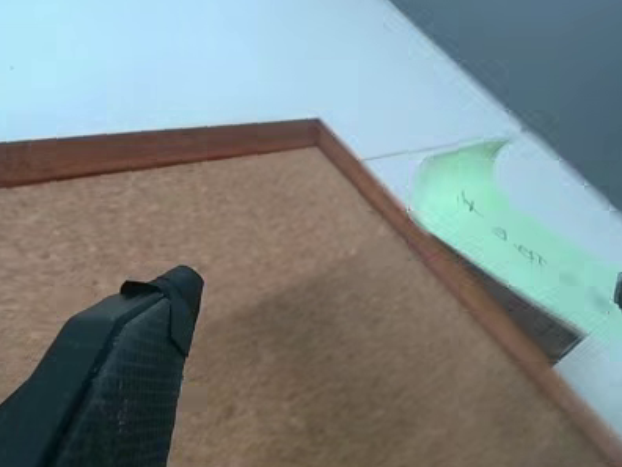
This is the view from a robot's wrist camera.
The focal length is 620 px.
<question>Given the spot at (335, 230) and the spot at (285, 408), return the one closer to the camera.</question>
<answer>The spot at (285, 408)</answer>
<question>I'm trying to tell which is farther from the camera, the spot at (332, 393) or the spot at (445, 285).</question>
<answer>The spot at (445, 285)</answer>
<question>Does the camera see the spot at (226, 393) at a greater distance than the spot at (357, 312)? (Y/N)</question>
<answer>N</answer>
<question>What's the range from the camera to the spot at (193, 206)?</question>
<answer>9.3 in</answer>
